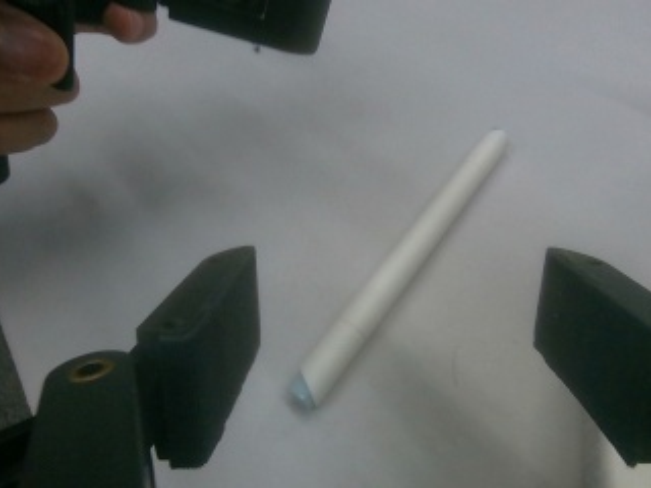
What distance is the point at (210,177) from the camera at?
Approx. 21.8 centimetres
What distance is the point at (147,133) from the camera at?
Approx. 24.5 centimetres
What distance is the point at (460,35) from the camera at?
Approx. 26.4 centimetres
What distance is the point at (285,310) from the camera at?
Approx. 17.0 centimetres
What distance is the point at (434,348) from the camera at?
Approx. 15.2 centimetres
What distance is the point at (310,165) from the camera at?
Approx. 21.4 centimetres
